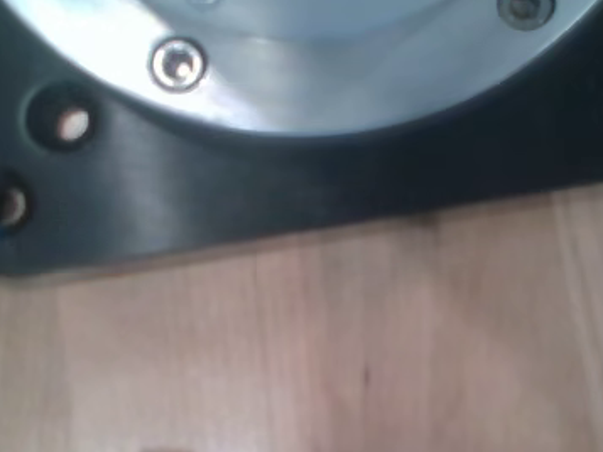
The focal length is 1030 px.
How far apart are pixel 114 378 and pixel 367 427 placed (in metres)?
0.043

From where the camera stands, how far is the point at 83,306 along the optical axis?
6.96 inches

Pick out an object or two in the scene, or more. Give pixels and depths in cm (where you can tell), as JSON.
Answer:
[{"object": "bolted silver metal ring", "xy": [331, 21]}, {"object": "black square base plate", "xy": [382, 191], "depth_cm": 16.6}, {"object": "pale wooden tabletop", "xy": [418, 358], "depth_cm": 16.9}]

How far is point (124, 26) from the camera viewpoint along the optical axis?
159 mm

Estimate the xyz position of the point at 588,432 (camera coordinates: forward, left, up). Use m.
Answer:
(0.164, -0.047, -0.034)

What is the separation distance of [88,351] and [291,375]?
3.5 centimetres

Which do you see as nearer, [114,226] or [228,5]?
[228,5]

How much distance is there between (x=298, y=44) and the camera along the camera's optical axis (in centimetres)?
13.5

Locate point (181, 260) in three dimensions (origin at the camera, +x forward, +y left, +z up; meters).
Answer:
(0.176, 0.020, -0.006)

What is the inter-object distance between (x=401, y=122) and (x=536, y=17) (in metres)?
0.024

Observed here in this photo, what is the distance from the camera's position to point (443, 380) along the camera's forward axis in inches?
6.60

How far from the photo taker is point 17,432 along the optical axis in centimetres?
17.5

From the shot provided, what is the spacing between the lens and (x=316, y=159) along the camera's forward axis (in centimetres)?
15.6

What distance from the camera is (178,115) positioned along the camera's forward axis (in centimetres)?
15.8

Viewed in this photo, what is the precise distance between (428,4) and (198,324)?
0.073m

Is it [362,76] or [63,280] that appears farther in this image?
[63,280]

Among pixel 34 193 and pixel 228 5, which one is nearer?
pixel 228 5

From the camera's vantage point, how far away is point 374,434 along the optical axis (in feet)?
0.551
